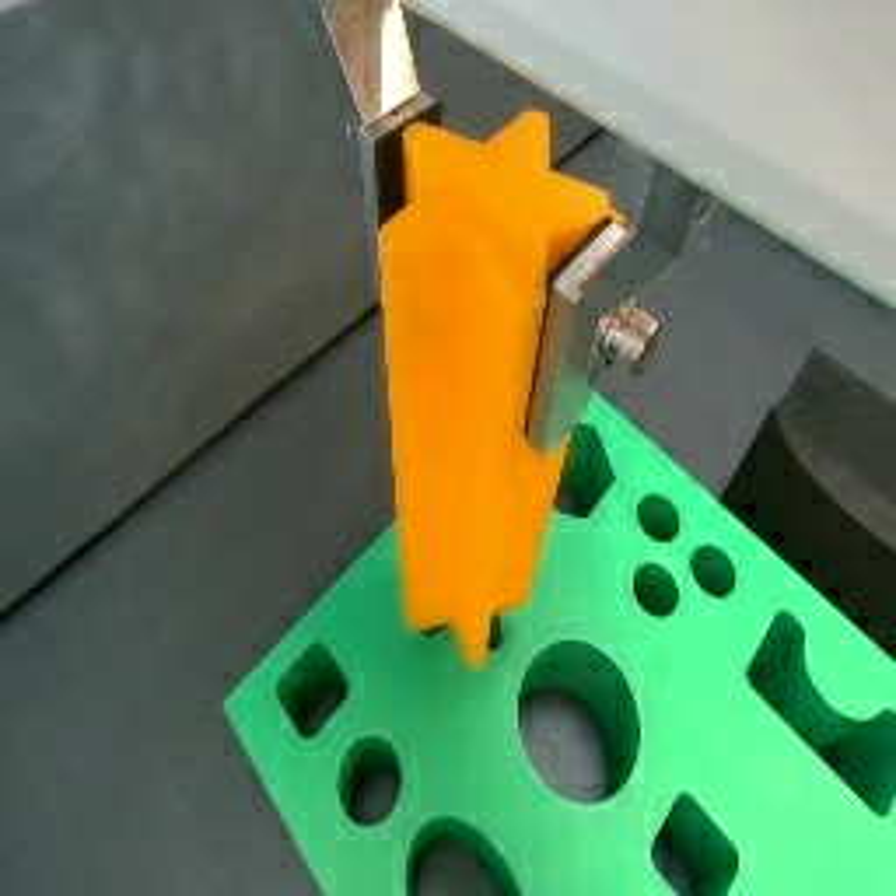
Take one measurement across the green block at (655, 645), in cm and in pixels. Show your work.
Physical size ≈ 27.5 cm
Edge pixels: (278, 645), (873, 645)
Size in the image = 873 - 278 = 595 px
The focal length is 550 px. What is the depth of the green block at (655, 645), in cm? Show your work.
Depth = focal length × physical size / size in the image = 550 × 27.5 / 595 = 25.4 cm
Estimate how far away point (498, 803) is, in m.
0.222
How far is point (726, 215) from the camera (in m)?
0.481
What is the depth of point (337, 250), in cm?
40.4
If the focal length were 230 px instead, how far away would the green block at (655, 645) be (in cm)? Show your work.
Depth = focal length × physical size / size in the image = 230 × 27.5 / 595 = 10.6 cm
